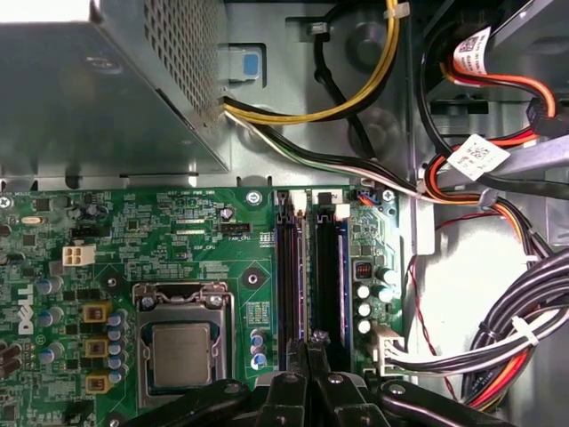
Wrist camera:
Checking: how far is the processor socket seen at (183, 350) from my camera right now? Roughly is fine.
182 millimeters
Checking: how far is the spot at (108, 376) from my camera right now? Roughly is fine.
181 millimeters
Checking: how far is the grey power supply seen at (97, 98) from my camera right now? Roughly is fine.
78 millimeters
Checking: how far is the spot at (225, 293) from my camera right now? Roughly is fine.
187 millimeters
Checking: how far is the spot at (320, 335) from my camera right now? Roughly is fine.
176 millimeters
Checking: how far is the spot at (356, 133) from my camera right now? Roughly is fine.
202 millimeters
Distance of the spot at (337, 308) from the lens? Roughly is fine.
177 millimeters
